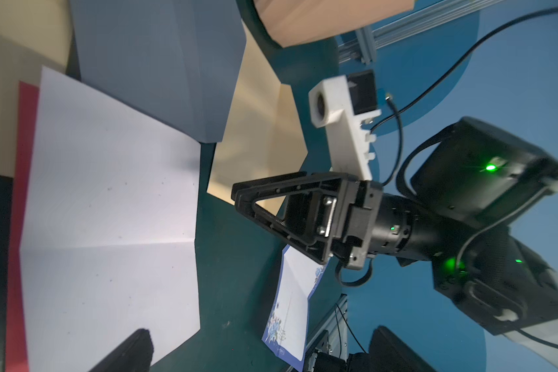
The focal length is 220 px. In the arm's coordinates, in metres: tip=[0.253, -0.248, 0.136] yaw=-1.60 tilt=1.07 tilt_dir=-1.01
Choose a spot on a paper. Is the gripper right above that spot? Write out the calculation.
Paper: at (108, 244)
Spot straight below the gripper: (121, 281)
Offset right in the image ~ -0.009 m
Offset up in the image ~ 0.028 m
Image right, in the arm's axes = (cos(yaw), sin(yaw)) = (cos(-1.60), sin(-1.60)) = (-0.029, -1.000)
Image up, in the arm's axes = (-sin(yaw), cos(yaw)) = (1.000, -0.029)
Move = offset right * image right + offset up * image up = -0.009 * (-0.029, -1.000) + 0.028 * (1.000, -0.029) = (0.028, 0.008) m
Target = tip + move = (0.253, -0.248) + (0.028, 0.008) = (0.281, -0.240) m
Distance to move = sqrt(0.028**2 + 0.008**2) = 0.029 m
Lined up (within 0.02 m)? 0.029 >= 0.02, so no
